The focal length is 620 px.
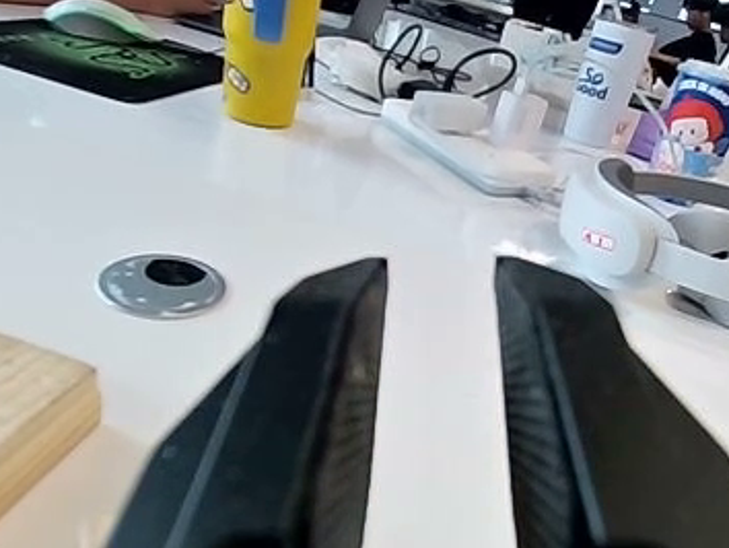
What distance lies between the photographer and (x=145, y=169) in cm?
44.7

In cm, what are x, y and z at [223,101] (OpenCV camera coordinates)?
(-13.3, -16.4, 60.4)

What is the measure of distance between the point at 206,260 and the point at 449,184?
284mm

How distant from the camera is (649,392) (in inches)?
2.59

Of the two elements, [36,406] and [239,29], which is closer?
[36,406]

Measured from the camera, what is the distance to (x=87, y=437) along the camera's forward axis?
227 mm

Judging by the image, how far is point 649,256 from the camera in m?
0.38

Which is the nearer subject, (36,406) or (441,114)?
(36,406)

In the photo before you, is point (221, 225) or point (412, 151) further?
point (412, 151)

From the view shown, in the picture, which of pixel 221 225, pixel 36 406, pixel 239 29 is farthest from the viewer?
pixel 239 29

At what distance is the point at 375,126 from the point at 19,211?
413 mm

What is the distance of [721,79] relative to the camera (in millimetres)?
606

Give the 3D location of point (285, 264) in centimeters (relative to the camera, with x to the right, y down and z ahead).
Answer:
(-4.5, -0.6, 36.7)

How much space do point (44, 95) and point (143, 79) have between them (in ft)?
0.42

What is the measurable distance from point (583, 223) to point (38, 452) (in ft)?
1.12

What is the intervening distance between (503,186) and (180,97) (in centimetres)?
32.5

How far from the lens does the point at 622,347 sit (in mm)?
71

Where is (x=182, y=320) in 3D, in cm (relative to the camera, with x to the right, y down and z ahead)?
(-8.3, 2.1, 29.9)

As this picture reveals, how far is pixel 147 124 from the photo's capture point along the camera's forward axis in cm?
53.0

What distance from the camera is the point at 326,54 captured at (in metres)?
0.83

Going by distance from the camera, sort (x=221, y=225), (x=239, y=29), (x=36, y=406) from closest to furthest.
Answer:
(x=36, y=406) → (x=221, y=225) → (x=239, y=29)

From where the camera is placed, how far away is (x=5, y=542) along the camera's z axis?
18.5cm

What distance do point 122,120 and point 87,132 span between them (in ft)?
0.15
